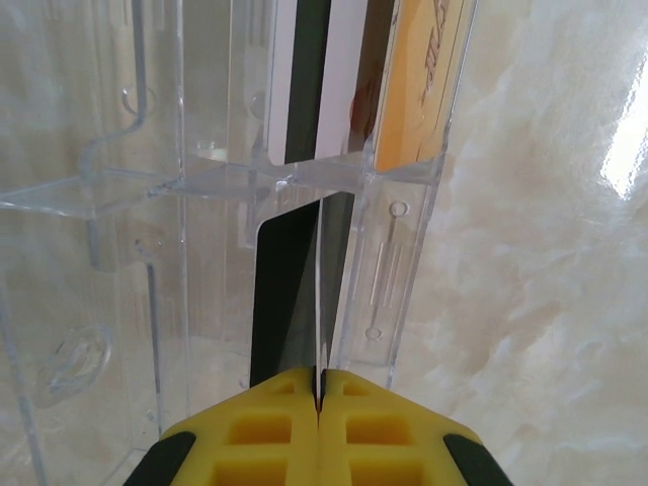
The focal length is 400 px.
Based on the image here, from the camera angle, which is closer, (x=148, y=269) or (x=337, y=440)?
(x=337, y=440)

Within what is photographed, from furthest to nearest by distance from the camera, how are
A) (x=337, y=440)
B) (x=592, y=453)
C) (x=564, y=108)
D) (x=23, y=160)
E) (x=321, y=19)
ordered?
(x=592, y=453) → (x=23, y=160) → (x=564, y=108) → (x=321, y=19) → (x=337, y=440)

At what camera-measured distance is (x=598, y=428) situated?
7.72 inches

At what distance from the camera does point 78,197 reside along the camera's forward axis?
179mm

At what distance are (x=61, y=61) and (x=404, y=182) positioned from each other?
0.14 m

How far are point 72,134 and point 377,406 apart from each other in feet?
0.55

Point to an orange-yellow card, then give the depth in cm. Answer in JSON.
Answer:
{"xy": [420, 82], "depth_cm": 11.7}

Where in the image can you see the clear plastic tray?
(204, 203)

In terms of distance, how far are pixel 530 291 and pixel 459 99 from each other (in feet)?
0.29

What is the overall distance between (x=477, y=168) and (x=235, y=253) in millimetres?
108

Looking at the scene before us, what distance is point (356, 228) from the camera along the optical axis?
0.557ft

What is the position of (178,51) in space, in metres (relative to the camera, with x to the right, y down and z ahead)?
(-0.053, -0.074, 0.150)

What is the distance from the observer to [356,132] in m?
0.12

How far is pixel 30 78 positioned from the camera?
0.16 metres

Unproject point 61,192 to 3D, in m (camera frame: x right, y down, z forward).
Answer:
(-0.116, -0.024, 0.179)

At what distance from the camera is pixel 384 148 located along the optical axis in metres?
0.11

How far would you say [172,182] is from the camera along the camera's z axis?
0.17 m

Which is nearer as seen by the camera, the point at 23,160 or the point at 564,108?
the point at 564,108

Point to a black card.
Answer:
[289,294]

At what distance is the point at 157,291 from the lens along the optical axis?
0.19 m
